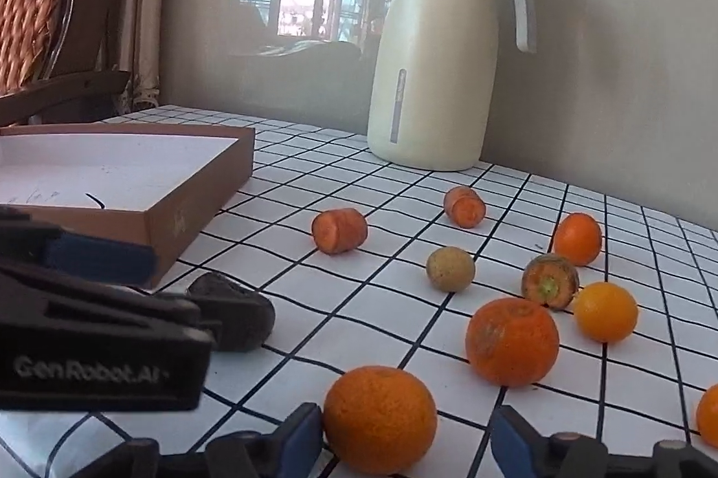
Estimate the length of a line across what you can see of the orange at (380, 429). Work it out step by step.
Actual size ≈ 3.7 cm
Edge pixels: (380, 366), (380, 474)
Size in pixels = 474 - 366 = 108 px
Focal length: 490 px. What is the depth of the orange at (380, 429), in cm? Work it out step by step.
Distance from the camera = focal length * actual size / size in pixels = 490 * 3.7 / 108 = 16.8 cm
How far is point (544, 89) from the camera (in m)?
0.552
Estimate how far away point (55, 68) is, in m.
0.565
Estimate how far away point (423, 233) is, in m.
0.362
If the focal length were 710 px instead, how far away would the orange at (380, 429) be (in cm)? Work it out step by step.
Distance from the camera = focal length * actual size / size in pixels = 710 * 3.7 / 108 = 24.3 cm
